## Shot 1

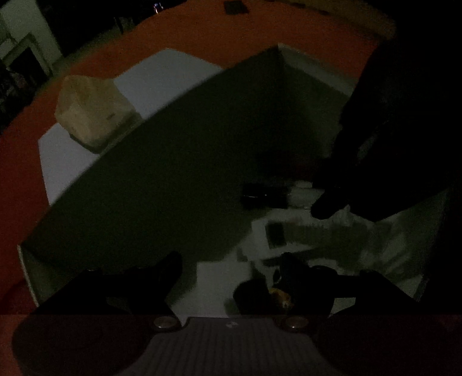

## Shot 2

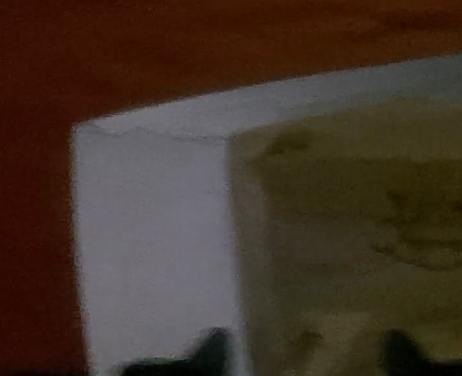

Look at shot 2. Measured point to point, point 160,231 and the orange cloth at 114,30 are 24 cm apart.
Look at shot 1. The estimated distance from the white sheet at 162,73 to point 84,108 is 16 cm.
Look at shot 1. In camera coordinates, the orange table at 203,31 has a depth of 54 cm.
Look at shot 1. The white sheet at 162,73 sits 36 cm from the camera.
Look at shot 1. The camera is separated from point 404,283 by 20 cm.
